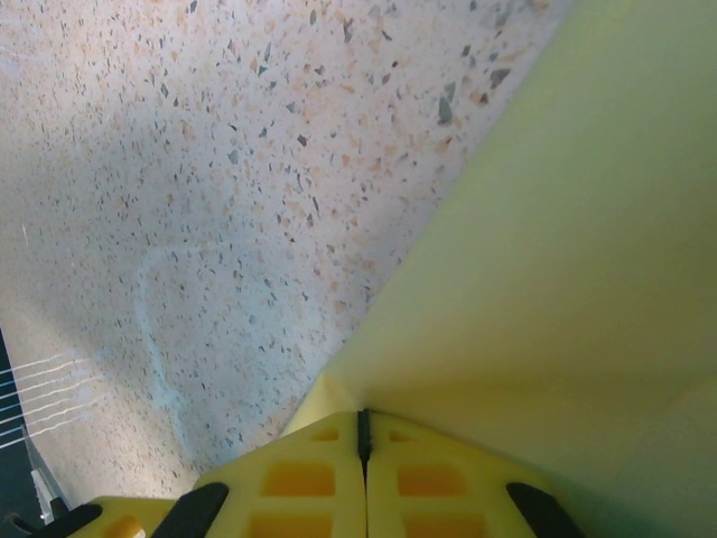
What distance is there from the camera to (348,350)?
0.092 metres

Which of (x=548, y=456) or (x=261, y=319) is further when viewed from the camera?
(x=261, y=319)

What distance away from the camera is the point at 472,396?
7.3 cm

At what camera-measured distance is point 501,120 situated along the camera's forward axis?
6.1 centimetres

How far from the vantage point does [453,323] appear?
72 mm

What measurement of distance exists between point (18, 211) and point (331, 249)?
0.352 m

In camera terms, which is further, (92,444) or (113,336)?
(92,444)

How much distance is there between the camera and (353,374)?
92 millimetres

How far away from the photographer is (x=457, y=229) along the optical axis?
6.8cm

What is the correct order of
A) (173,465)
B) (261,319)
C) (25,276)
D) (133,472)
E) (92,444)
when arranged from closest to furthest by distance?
(261,319) → (173,465) → (133,472) → (92,444) → (25,276)

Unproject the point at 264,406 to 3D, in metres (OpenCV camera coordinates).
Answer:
(-0.027, 0.038, 0.126)

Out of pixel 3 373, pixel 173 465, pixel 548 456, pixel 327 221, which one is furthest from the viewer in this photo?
pixel 3 373

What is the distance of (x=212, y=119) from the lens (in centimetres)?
11.4

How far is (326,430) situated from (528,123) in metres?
0.060

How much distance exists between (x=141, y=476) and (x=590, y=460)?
9.78 inches

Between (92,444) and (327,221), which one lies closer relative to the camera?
(327,221)

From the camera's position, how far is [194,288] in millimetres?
142

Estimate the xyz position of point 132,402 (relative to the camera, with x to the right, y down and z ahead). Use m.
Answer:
(-0.115, 0.065, 0.220)

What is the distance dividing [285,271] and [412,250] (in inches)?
1.60

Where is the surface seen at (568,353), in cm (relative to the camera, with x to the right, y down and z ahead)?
(2.9, 1.1, 6.0)

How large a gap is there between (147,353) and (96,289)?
0.203 ft

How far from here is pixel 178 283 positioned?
0.493ft

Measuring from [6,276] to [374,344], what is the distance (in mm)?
519
